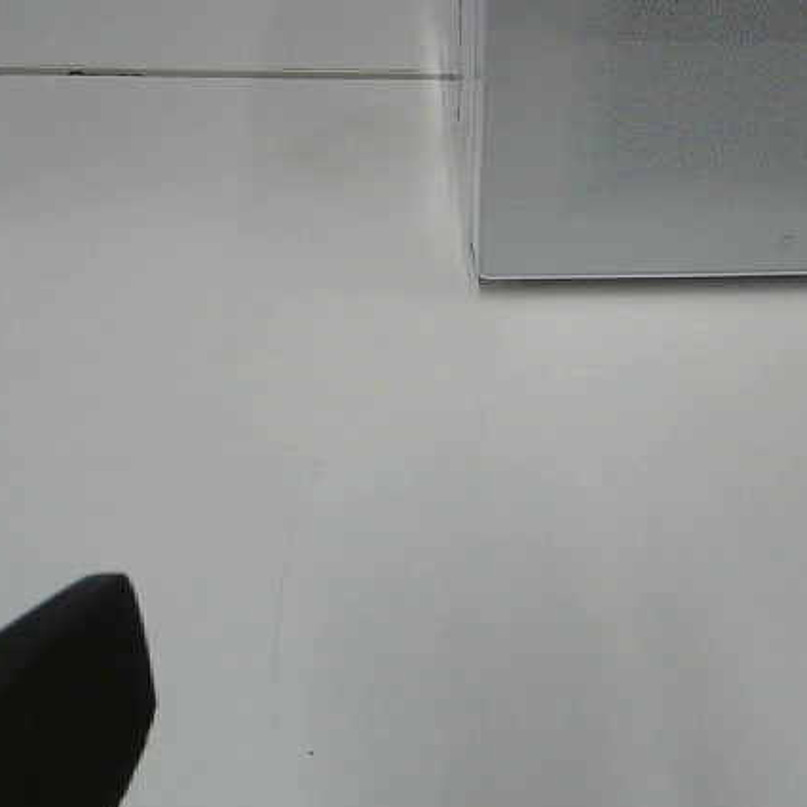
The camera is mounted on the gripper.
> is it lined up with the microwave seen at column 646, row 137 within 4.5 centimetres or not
no
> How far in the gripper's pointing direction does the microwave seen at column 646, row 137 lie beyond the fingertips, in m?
Roughly 0.382 metres ahead of the tips.
